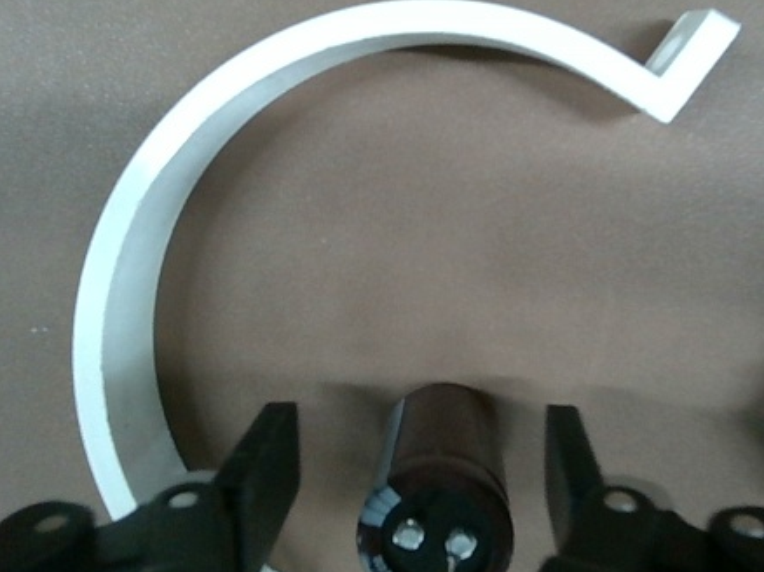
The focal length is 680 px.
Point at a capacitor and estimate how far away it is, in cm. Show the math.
Location: (436, 487)
Edges: (376, 477), (510, 517)
Apparent size = √((510 − 376)² + (517 − 477)²) = 140 px
Real size ≈ 2.6 cm
Depth = focal length × real size / apparent size = 680 × 2.6 / 140 = 12.6 cm
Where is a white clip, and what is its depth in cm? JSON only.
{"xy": [156, 251], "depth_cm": 15.7}
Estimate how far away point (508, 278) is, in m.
0.167
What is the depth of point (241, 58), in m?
0.138
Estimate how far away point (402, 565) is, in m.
0.123
